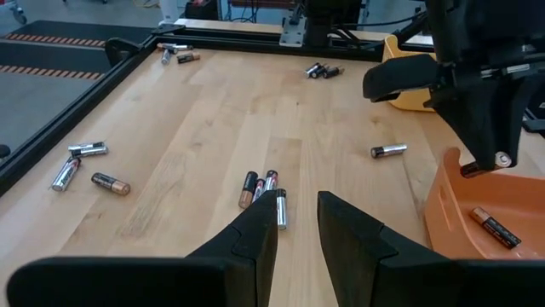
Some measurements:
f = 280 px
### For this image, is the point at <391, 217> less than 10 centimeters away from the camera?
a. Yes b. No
b

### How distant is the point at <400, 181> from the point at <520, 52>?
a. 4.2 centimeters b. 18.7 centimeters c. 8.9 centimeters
b

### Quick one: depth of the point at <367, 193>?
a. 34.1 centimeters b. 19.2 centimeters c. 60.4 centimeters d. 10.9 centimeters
a

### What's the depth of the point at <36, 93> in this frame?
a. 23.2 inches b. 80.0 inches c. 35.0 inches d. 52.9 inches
b

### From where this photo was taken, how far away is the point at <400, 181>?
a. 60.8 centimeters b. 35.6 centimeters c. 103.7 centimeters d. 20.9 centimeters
b

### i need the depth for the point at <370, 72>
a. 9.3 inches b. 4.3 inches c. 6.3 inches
a

